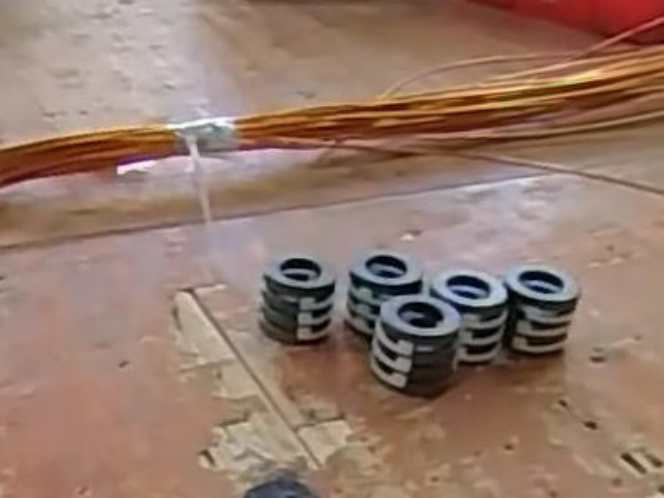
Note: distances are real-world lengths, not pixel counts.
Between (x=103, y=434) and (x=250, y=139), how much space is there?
1.311 ft

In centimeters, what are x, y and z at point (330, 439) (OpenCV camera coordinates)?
(-0.2, 10.7, 58.8)

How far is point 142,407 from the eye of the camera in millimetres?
593

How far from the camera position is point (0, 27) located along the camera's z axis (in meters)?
1.228

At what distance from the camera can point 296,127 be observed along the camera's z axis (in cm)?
92.2

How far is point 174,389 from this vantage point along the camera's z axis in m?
0.619

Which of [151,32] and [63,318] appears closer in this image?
[63,318]

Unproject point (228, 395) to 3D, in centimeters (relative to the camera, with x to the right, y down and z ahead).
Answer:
(-6.2, 8.8, 61.4)

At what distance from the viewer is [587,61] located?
1.152 meters

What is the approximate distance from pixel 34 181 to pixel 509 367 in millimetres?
394

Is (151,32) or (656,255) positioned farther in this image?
(151,32)

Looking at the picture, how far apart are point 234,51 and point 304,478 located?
0.768 metres

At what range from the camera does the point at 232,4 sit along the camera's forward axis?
1406 mm

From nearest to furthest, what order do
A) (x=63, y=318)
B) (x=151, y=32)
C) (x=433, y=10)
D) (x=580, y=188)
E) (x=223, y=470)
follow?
1. (x=223, y=470)
2. (x=63, y=318)
3. (x=580, y=188)
4. (x=151, y=32)
5. (x=433, y=10)

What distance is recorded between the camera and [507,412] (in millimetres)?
633

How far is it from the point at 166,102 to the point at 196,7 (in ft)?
1.374

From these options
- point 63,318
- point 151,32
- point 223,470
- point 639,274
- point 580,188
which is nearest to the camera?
point 223,470

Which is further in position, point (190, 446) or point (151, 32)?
point (151, 32)

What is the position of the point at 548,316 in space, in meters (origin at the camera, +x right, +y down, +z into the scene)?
(0.132, 0.042, 0.677)

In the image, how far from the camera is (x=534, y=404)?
642 millimetres

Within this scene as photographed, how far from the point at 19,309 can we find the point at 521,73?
621 millimetres

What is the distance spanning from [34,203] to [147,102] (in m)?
0.263

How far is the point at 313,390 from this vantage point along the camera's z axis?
622 mm
